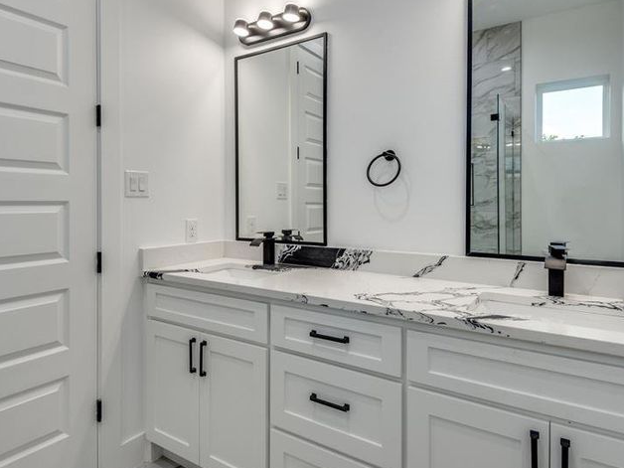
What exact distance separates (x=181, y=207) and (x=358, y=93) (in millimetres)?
1074

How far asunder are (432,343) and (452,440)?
0.89 feet

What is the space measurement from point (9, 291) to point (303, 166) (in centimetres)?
136

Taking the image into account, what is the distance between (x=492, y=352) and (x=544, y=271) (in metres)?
0.58

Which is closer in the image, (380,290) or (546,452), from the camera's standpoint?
(546,452)

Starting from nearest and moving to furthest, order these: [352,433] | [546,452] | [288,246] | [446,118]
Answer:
1. [546,452]
2. [352,433]
3. [446,118]
4. [288,246]

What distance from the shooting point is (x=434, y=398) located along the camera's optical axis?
1.24 m

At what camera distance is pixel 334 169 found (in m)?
2.05

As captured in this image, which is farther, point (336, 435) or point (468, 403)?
point (336, 435)

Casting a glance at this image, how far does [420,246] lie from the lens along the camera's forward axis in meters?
1.84

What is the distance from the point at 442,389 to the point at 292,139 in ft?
4.65

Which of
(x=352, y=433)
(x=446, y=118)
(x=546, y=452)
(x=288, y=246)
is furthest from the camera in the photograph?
(x=288, y=246)

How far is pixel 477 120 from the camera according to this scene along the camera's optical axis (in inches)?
65.6

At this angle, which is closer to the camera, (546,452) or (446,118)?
(546,452)

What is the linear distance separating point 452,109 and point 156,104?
1.39 metres

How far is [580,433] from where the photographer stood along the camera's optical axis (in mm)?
1063

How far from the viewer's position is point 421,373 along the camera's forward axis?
1.26 metres

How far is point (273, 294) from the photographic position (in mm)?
1526

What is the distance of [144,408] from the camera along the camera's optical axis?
6.62 feet

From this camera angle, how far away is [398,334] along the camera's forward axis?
4.24 feet

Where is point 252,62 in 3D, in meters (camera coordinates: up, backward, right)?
(0.98, -2.28, -0.34)

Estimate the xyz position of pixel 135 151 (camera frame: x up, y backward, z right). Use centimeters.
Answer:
(39, -191, -83)

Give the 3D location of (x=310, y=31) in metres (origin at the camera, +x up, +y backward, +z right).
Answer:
(1.06, -2.10, -0.01)
